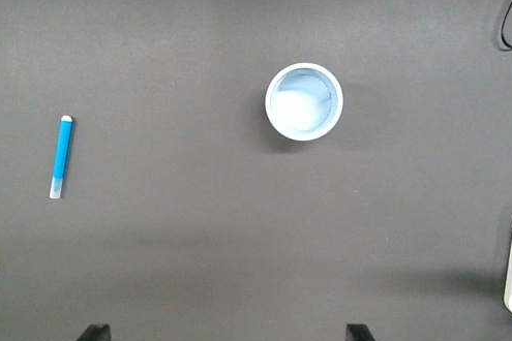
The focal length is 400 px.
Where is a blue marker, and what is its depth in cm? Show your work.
Pixel: (65, 123)
Opposite edges: (55, 197), (67, 115)
Apparent size = sqrt((67 - 55)^2 + (197 - 115)^2) = 83 px
True size ≈ 13.5 cm
Distance from the camera = focal length * true size / apparent size = 400 * 13.5 / 83 = 65.1 cm
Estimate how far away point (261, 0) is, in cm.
54.8
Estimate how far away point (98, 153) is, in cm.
62.4
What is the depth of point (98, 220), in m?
0.649
